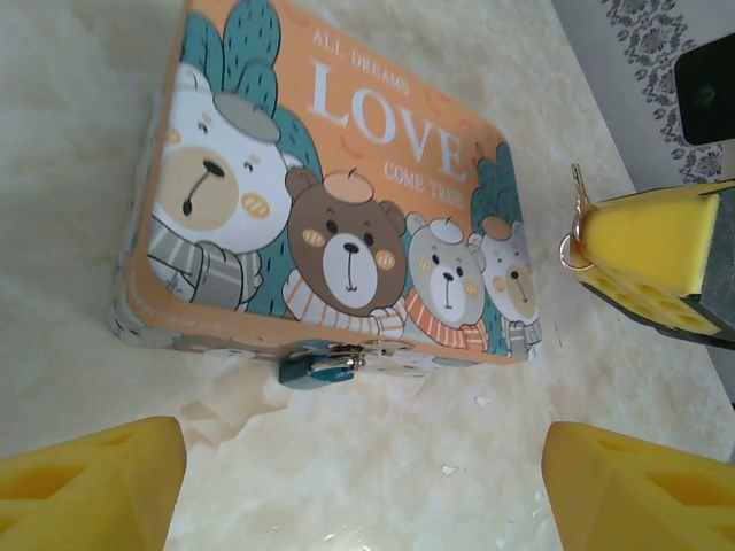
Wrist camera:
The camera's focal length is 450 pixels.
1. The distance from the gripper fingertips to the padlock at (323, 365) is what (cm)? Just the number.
9.1
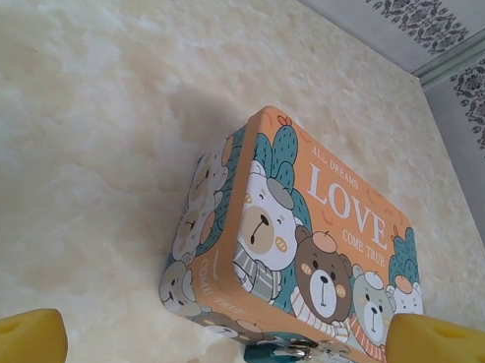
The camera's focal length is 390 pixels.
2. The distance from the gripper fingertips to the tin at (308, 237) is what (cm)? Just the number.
13.8
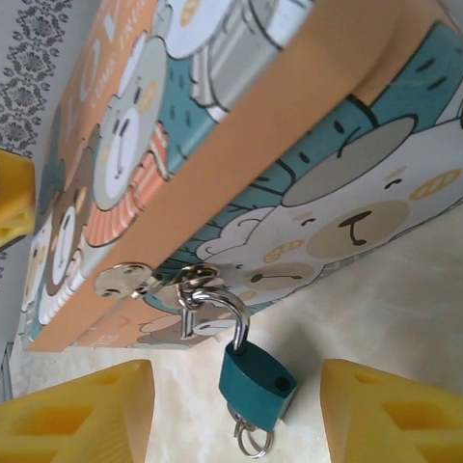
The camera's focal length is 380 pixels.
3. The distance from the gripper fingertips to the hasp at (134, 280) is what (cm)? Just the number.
3.7
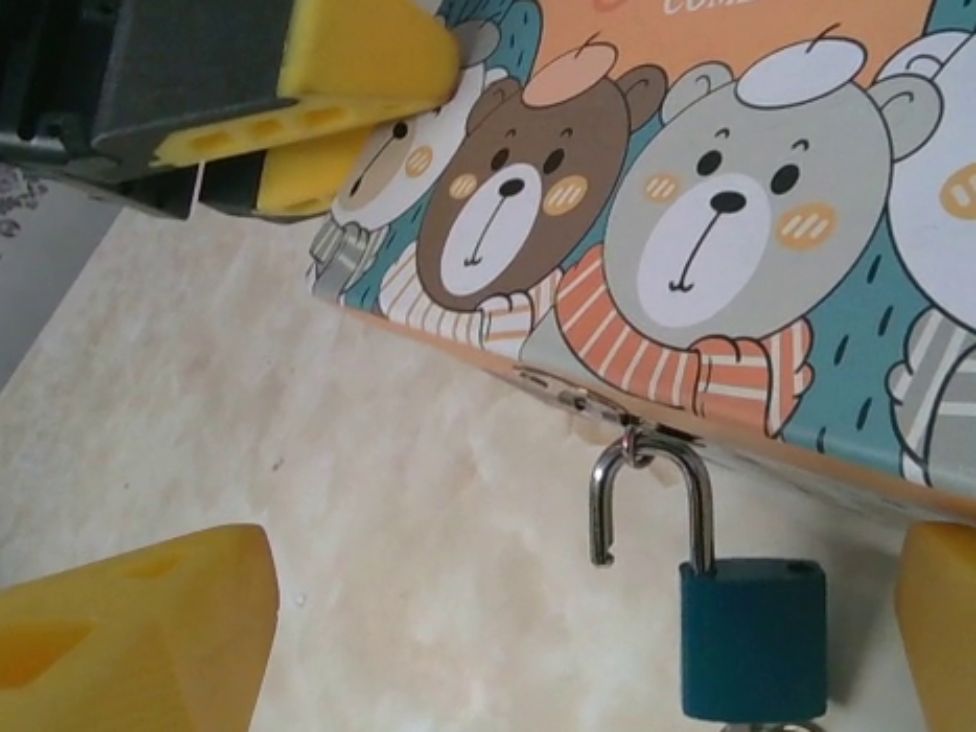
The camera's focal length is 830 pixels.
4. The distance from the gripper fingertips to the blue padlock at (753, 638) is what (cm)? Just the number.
4.8
